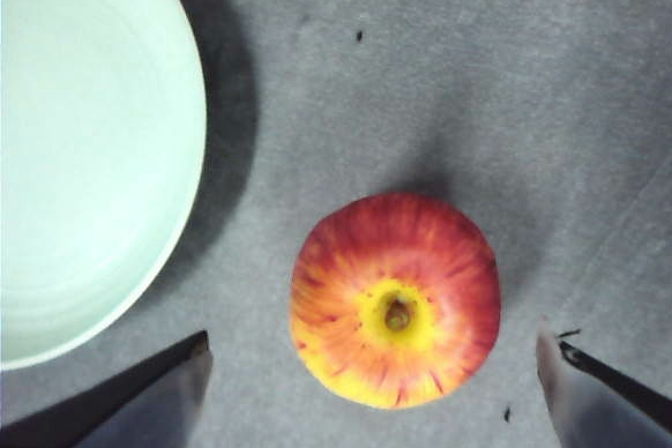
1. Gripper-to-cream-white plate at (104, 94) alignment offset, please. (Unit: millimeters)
Left by 118mm / up by 52mm.
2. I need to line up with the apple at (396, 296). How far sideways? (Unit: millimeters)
Right by 6mm.
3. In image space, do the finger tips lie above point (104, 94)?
No.
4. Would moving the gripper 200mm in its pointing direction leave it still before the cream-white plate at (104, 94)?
No.
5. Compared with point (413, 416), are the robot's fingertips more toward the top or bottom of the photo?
Top.
